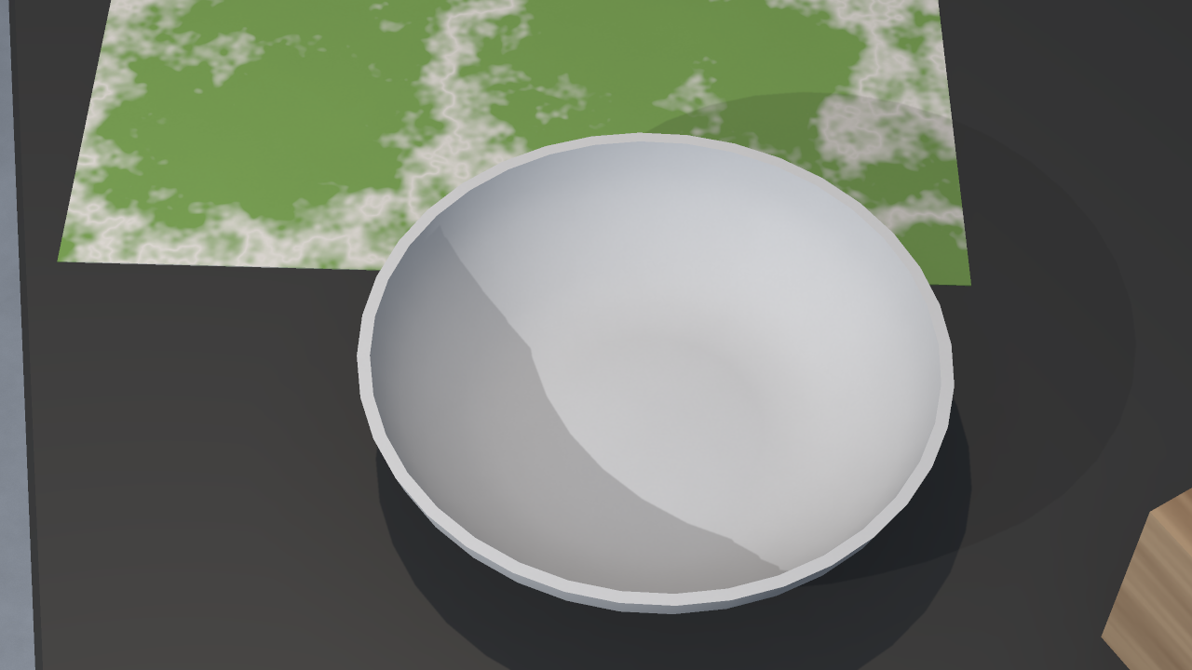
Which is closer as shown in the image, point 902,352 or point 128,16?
point 902,352

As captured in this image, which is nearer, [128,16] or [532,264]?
[532,264]

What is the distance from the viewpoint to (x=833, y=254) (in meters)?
0.568

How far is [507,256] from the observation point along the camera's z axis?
572mm

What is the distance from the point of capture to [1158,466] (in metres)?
0.557

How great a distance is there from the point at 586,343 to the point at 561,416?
0.077 ft

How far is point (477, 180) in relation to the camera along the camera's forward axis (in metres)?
0.563

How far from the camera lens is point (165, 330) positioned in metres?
0.575

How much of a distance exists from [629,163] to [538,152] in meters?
0.024

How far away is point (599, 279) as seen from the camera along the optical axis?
1.900 ft

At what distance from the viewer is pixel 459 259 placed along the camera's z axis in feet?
1.852

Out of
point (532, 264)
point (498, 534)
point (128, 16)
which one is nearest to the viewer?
point (498, 534)

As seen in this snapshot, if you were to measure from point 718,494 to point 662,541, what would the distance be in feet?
0.062

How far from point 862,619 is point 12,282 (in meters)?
1.316

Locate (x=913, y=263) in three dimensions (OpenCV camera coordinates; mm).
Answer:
(76, -17, 550)

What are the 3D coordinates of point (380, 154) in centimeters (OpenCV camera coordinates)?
(-5.8, -4.8, 61.4)

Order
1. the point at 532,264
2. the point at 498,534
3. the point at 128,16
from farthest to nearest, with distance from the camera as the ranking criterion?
the point at 128,16 > the point at 532,264 > the point at 498,534

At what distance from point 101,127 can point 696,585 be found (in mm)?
217

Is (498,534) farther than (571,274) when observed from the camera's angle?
No

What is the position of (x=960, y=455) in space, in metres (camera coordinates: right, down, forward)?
(0.089, 0.029, 0.558)

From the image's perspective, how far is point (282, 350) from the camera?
0.572m

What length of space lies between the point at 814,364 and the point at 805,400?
10 millimetres

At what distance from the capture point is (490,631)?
524 millimetres
